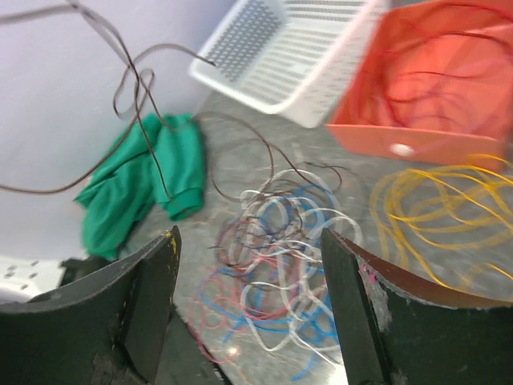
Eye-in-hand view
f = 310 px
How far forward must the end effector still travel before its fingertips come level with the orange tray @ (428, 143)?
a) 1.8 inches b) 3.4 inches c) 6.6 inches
c
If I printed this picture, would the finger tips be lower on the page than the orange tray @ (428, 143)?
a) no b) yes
b
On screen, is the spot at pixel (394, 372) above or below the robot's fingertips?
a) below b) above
a
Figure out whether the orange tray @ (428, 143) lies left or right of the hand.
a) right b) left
a
